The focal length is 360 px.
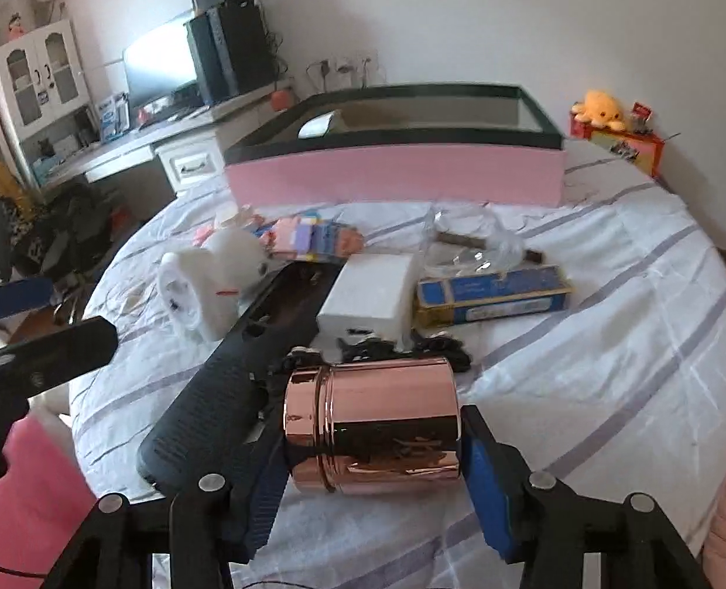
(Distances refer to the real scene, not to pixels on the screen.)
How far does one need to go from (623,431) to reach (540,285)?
0.269 ft

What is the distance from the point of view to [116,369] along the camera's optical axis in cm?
18.0

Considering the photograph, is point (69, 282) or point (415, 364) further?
point (69, 282)

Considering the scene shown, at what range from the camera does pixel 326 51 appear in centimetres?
118.7

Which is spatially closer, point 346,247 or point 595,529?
point 595,529

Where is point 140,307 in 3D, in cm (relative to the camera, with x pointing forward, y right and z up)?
(22.6, -16.1, -0.6)

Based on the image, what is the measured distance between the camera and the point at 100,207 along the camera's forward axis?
5.247 feet

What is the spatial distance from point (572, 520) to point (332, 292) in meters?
0.141

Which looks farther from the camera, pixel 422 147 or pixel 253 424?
pixel 422 147

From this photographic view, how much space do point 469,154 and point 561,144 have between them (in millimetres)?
69

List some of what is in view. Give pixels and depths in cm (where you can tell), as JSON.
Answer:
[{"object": "round table", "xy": [614, 389], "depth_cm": 12.2}, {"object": "rose-gold metal canister", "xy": [373, 429], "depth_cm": 9.6}, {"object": "long black case", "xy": [240, 384], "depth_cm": 14.7}, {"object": "white charger block", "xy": [373, 297], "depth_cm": 16.5}, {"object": "black toothed clip", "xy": [381, 352]}, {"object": "open pink box", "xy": [394, 180], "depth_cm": 26.8}]

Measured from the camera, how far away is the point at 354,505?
110mm

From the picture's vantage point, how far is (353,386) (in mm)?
104

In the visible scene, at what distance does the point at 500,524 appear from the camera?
64mm

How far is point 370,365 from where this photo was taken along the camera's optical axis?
112 mm

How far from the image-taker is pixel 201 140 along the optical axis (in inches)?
39.02

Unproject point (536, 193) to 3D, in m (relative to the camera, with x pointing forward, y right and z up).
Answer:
(0.242, 0.128, 0.078)

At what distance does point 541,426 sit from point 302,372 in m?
0.091
